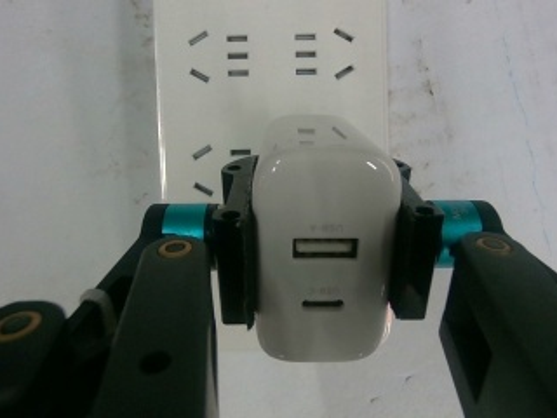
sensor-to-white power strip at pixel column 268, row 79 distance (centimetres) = 14
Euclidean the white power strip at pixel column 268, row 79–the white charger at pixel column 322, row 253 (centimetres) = 8
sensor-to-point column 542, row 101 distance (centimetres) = 17
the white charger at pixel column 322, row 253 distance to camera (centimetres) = 8
